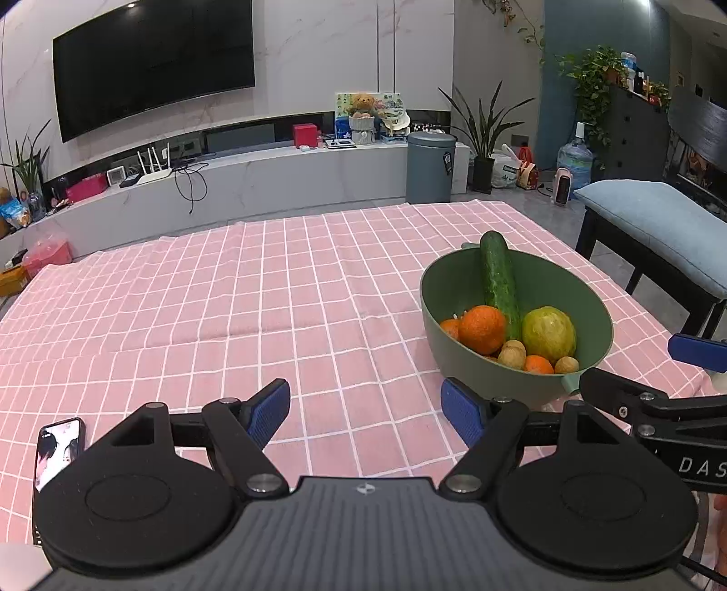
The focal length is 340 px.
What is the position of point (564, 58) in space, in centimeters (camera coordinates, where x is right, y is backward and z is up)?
(147.6, -167.0, 181.4)

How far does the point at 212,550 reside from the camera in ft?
0.13

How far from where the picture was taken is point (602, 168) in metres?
2.06

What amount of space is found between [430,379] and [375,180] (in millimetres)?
1648

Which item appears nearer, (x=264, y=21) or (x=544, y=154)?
(x=264, y=21)

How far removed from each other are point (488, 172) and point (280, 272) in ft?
6.30

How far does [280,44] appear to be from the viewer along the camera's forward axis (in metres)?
1.40

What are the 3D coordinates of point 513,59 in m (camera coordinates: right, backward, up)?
(1.019, -1.707, 1.679)

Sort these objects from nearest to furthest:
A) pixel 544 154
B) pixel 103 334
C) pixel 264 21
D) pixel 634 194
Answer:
pixel 103 334
pixel 634 194
pixel 264 21
pixel 544 154

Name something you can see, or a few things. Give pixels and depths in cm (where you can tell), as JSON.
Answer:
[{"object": "phone", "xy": [57, 448]}, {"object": "desk", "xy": [273, 291], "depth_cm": 44.7}]

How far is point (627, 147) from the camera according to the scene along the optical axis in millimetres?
1983

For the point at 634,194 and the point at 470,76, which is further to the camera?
the point at 470,76

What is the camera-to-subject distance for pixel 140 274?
1.627ft

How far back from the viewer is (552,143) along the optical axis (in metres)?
2.17

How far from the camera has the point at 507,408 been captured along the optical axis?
0.09 metres

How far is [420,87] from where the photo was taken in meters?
1.76

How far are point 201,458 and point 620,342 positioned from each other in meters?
0.50

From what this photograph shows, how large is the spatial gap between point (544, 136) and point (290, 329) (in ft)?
8.70
